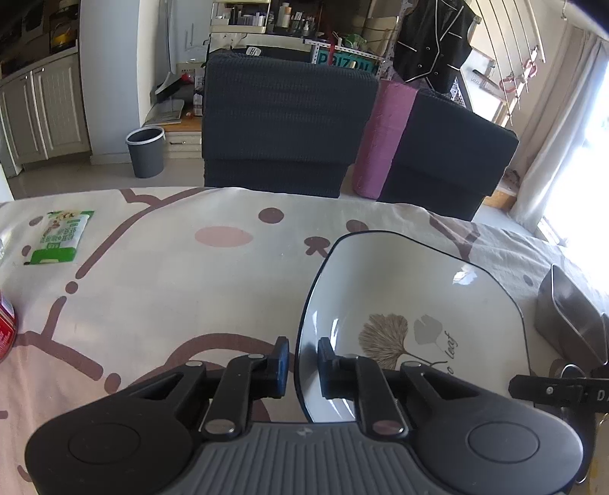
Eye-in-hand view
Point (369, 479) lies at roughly 4.3 centimeters from the camera.
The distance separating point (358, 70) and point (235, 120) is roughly 31.1 centimeters.
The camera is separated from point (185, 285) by 21.0 centimeters.
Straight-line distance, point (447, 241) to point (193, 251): 27.6 centimeters.
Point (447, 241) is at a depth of 30.7 centimeters.
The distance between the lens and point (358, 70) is 52.4 centimeters.
